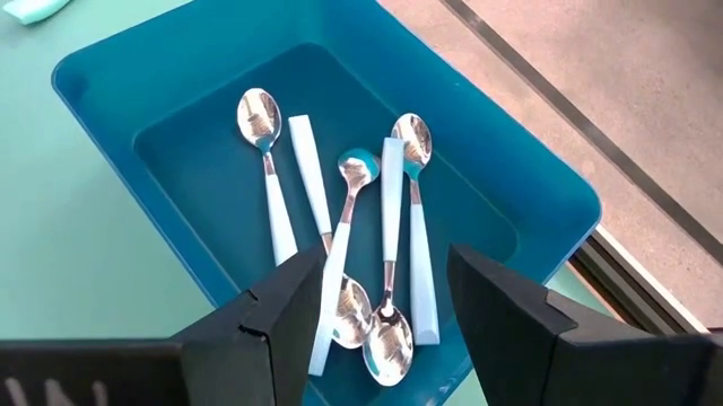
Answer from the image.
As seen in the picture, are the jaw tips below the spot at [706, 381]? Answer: No.
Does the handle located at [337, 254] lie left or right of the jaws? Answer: The answer is left.
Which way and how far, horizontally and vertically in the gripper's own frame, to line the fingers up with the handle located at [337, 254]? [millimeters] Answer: Go 25 millimeters left and 54 millimeters down.
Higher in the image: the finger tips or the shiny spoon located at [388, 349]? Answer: The finger tips are higher in the image.
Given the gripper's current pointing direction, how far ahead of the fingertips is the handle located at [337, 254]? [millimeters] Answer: 104 millimeters forward.
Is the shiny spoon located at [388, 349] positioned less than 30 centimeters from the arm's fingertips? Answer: Yes
